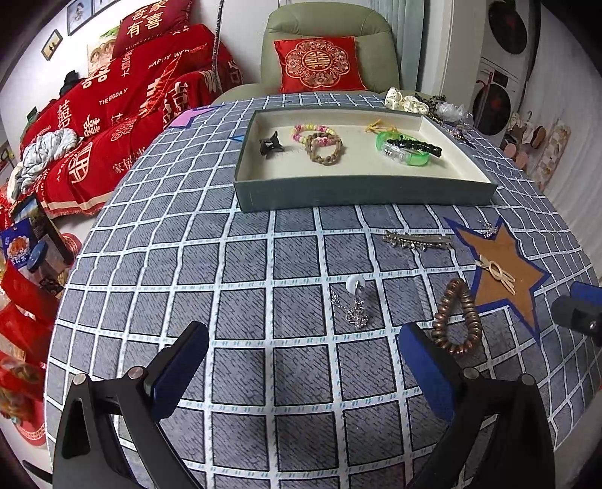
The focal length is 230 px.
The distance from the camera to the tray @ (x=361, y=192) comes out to 0.197 m.
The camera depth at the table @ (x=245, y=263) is 0.173 m.
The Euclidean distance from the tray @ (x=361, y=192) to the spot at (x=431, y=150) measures 0.151 m.
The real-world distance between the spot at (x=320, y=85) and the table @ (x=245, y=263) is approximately 1.044 m.
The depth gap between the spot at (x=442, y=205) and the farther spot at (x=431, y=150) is 0.036 m.
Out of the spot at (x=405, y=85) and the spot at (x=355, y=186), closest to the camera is the spot at (x=355, y=186).
